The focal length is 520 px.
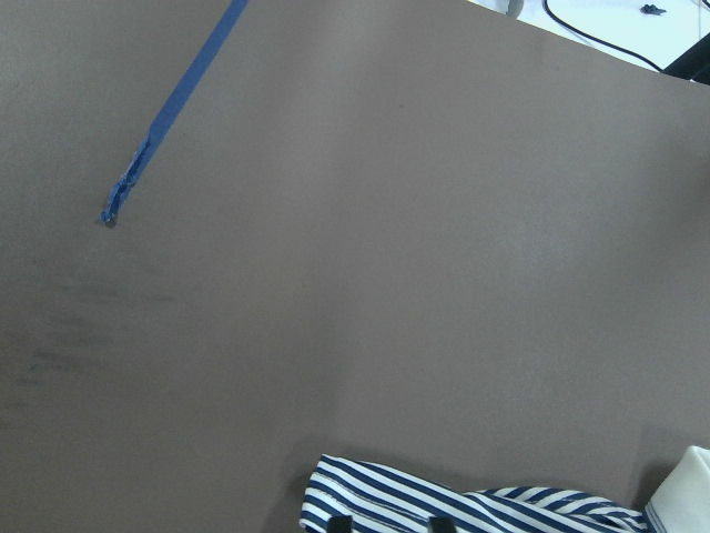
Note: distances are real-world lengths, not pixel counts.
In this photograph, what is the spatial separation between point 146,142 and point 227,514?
0.632 ft

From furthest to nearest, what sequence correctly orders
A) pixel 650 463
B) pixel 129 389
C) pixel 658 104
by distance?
pixel 658 104
pixel 650 463
pixel 129 389

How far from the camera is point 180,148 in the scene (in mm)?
282

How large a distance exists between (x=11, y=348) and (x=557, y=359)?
0.854 feet

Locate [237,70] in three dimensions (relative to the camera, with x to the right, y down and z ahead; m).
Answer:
(-0.071, -0.120, 0.311)

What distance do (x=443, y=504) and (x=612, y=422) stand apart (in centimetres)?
10.3

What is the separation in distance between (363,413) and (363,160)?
0.469 ft

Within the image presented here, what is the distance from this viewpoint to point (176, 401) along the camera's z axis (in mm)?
229

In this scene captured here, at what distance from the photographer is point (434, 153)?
0.310 metres

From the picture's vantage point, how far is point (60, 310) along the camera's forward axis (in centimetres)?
23.6

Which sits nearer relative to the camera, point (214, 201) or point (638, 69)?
point (214, 201)

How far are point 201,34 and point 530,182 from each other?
22.1cm

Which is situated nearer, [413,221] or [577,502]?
[577,502]

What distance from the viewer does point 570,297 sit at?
0.285 metres

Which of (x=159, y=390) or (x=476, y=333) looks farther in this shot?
(x=476, y=333)

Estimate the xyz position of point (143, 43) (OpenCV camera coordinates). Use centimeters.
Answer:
(-12.7, -13.5, 30.7)

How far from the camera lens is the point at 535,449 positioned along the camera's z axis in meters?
0.247

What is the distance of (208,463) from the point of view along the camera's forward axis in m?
0.221

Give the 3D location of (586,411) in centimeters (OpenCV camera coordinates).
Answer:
(11.6, 7.1, 26.0)

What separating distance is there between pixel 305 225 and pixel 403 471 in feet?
0.430

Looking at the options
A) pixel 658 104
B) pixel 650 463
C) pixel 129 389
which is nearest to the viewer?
pixel 129 389

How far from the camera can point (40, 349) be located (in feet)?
0.748

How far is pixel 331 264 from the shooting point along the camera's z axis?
26.8cm
